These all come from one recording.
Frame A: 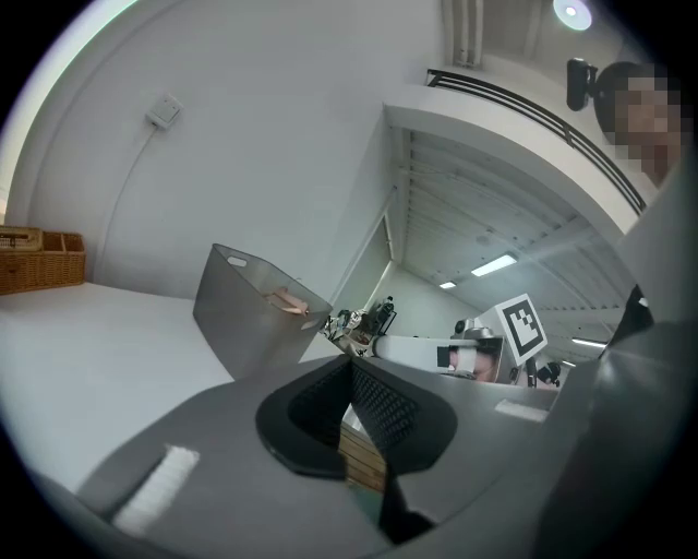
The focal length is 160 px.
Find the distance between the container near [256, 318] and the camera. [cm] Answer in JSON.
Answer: {"answer_cm": 29.1}
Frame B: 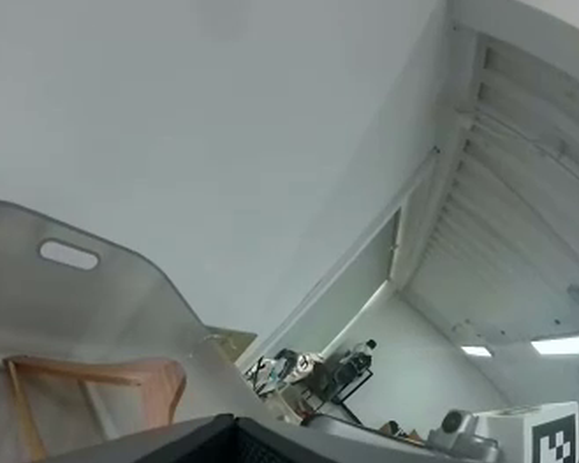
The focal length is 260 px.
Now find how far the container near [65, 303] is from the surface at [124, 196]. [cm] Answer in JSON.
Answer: {"answer_cm": 25.9}
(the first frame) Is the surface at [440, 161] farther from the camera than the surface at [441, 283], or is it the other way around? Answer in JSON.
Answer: {"answer": "surface at [441, 283]"}
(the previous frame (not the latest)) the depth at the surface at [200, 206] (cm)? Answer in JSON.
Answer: {"answer_cm": 43.9}
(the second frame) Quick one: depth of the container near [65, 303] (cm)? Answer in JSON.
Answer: {"answer_cm": 27.9}
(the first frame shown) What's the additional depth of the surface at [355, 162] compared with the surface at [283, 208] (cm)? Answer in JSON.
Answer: {"answer_cm": 28.0}
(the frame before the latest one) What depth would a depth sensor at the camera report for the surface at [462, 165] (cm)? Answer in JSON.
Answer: {"answer_cm": 127.9}
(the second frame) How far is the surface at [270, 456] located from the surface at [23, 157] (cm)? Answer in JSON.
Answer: {"answer_cm": 50.2}
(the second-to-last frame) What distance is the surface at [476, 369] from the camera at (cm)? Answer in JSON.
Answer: {"answer_cm": 13.6}
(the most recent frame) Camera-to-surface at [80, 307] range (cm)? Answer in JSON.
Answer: {"answer_cm": 29.8}
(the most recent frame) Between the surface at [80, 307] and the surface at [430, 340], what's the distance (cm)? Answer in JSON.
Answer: {"answer_cm": 537.8}
